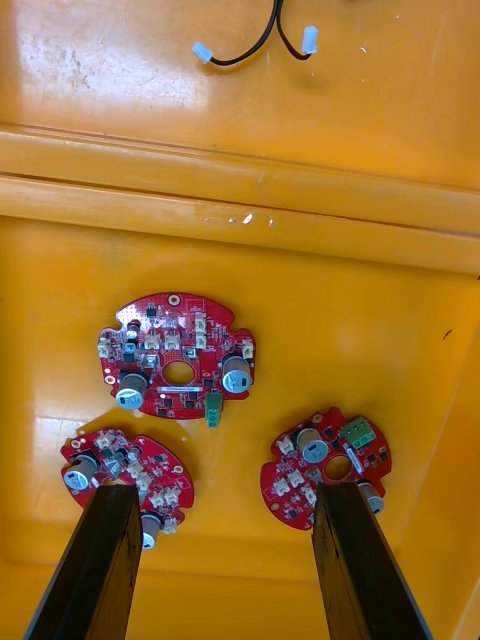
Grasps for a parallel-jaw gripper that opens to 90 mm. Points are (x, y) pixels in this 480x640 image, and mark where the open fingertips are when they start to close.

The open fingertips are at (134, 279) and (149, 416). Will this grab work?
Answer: Yes

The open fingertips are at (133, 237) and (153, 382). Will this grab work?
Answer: No

